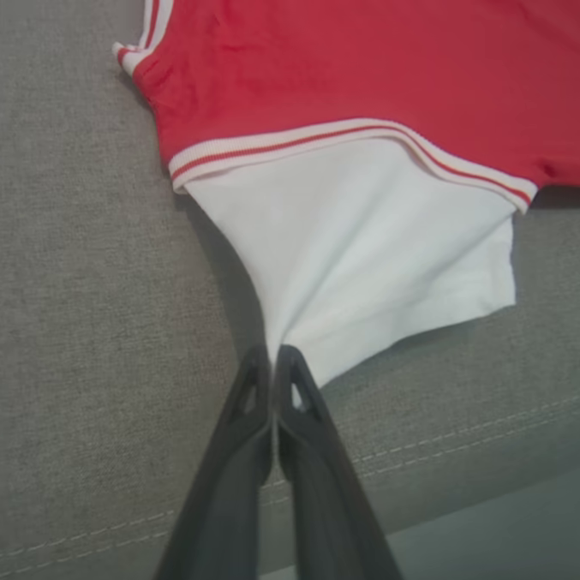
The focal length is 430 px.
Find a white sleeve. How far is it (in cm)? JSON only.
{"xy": [360, 249], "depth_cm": 15.1}
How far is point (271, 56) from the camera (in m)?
0.203
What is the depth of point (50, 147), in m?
0.174
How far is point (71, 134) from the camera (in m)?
0.179
